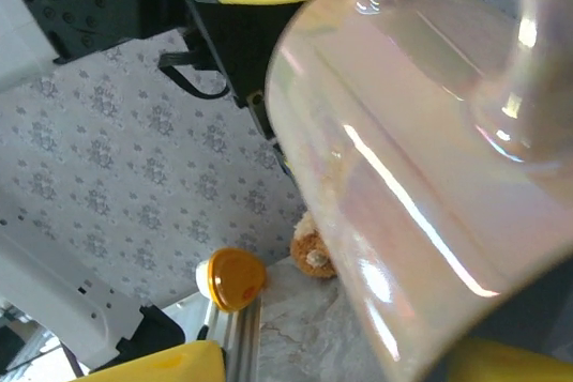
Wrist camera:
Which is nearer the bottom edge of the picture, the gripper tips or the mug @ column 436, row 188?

the gripper tips

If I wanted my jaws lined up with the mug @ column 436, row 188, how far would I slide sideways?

right by 1.7 centimetres

